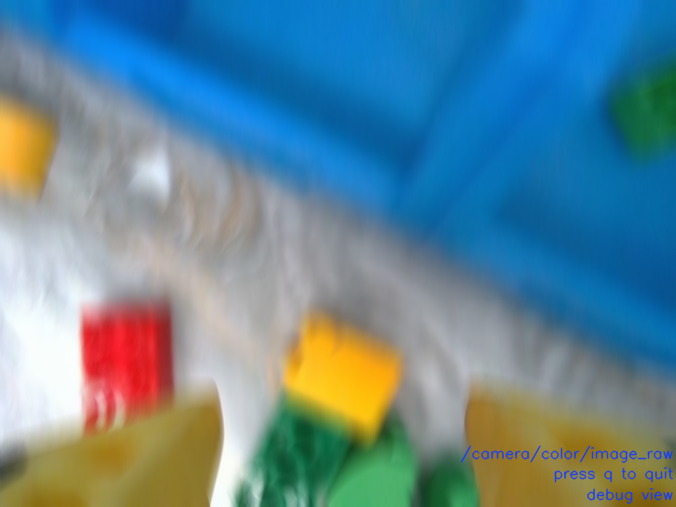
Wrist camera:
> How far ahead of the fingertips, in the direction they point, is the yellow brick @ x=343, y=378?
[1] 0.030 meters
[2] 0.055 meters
2
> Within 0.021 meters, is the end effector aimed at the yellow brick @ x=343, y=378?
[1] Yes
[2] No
2
